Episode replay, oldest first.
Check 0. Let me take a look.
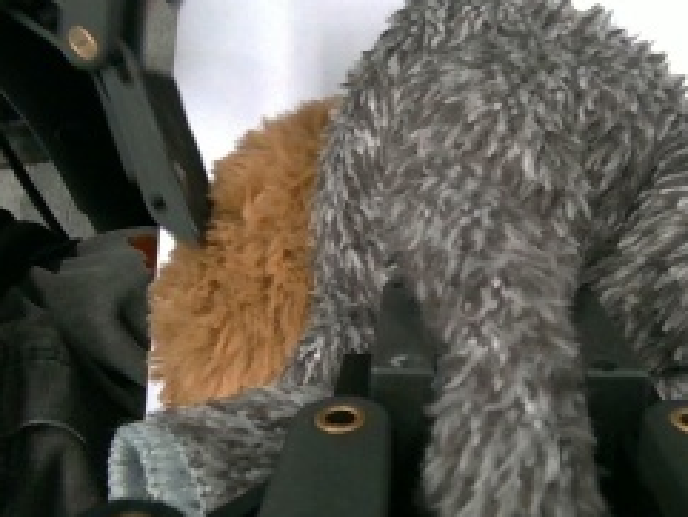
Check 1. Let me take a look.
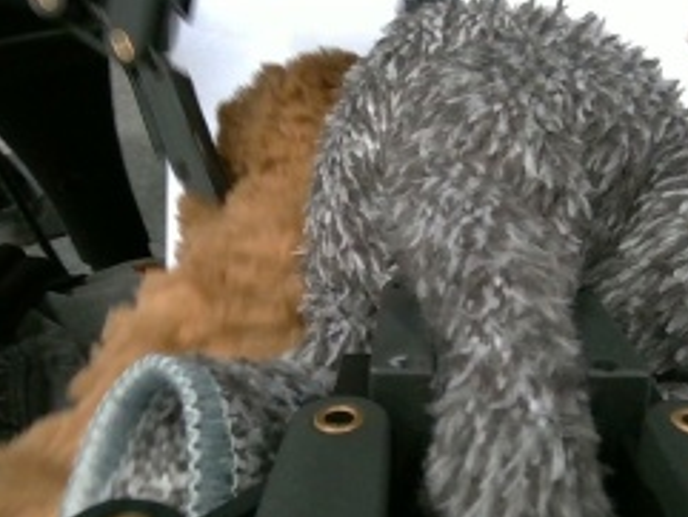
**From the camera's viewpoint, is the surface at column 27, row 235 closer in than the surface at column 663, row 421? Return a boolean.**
False

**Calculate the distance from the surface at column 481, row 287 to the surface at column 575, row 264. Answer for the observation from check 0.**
0.018 metres

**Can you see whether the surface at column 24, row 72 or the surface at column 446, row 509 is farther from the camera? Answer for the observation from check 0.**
The surface at column 24, row 72

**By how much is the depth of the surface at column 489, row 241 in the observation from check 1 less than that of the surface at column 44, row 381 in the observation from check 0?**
0.239 metres

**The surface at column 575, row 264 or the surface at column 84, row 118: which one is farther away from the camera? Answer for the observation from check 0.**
The surface at column 84, row 118

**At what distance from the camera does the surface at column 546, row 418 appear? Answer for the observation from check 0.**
0.064 metres

